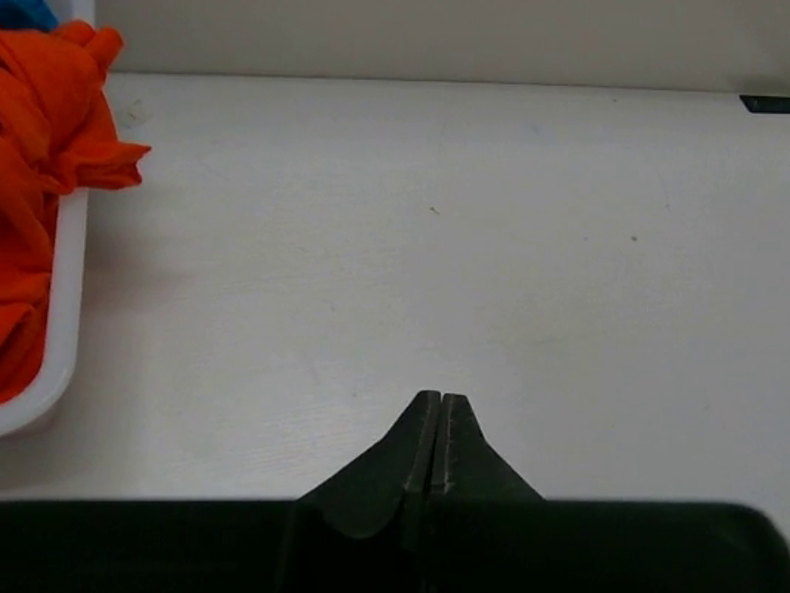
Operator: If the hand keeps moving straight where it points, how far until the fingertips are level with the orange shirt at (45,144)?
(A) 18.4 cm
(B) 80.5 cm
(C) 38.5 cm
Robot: A
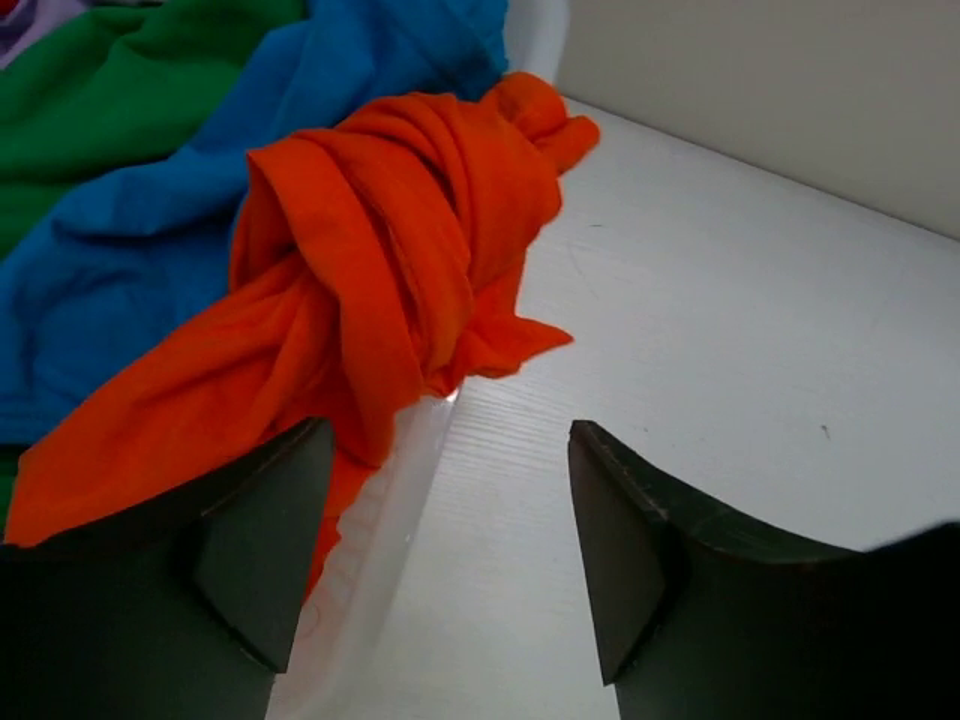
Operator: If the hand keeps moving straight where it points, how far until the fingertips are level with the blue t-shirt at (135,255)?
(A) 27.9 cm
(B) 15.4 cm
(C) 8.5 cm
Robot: C
